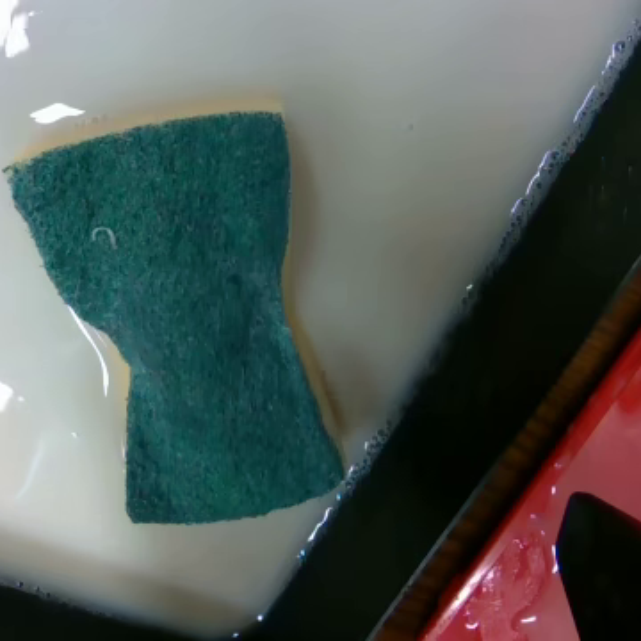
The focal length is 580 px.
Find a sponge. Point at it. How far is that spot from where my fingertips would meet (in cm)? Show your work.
Where the fingertips would meet: at (266, 526), depth ≈ 9.5 cm
Sponge: at (154, 203), depth ≈ 12.1 cm
Forward = object depth - fingertip depth = 12.1 - 9.5 = 2.6 cm
Right of the fingertips ≈ -2.4 cm
Down from the fingertips ≈ -5.8 cm
Distance = sqrt(forward^2 + right^2 + down^2) = sqrt(2.6^2 + (-2.4)^2 + (-5.8)^2) = 6.8 cm
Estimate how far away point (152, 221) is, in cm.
12.2
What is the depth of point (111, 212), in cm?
12.1
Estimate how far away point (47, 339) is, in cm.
13.9
